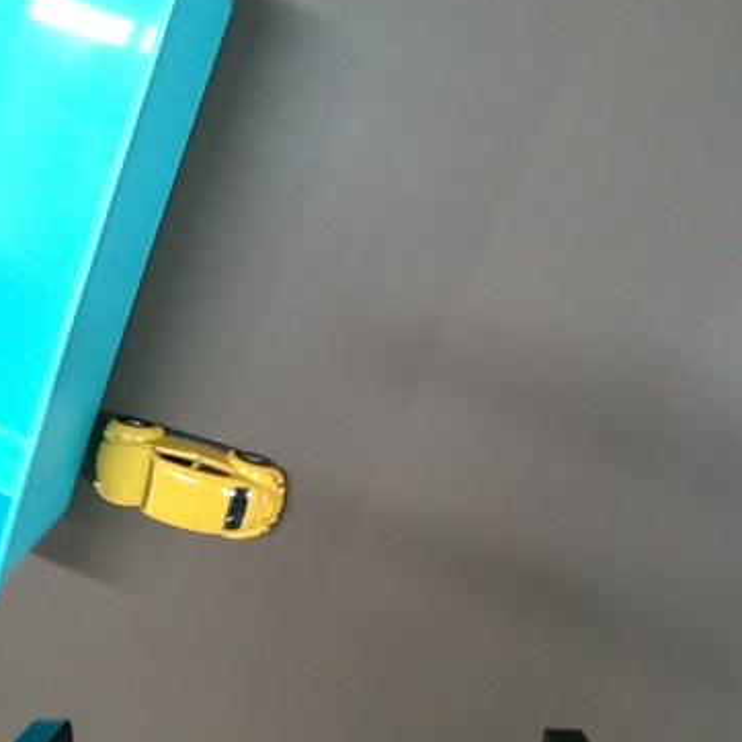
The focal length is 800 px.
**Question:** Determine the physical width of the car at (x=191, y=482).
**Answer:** Approximately 5.0 cm

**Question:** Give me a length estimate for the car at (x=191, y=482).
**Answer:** Approximately 10.7 cm

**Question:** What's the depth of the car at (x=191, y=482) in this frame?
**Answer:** Approximately 42.0 cm

